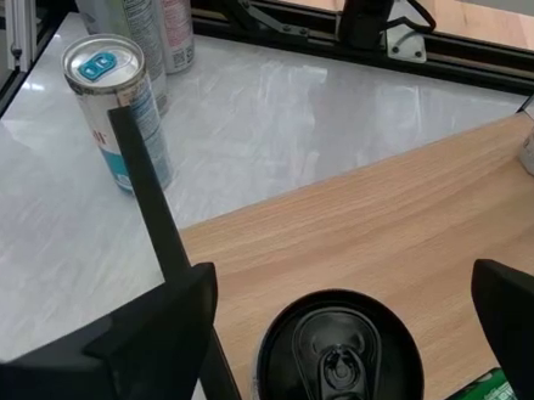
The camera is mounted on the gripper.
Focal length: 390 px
If paper is unrolled rightward across the image from beyond both, which of the blue-topped can at (104, 88) or the black-topped can at (337, 358) vanishes under it first?
Answer:
The blue-topped can.
To bring the blue-topped can at (104, 88) into the middle of the view after focusing on the black-topped can at (337, 358), should I tell the operator to pan right or left?
Answer:
Left.
At a constant speed, which of the black-topped can at (337, 358) or the blue-topped can at (104, 88) would the camera reach sooner if heading straight for it?
Answer:
The black-topped can.
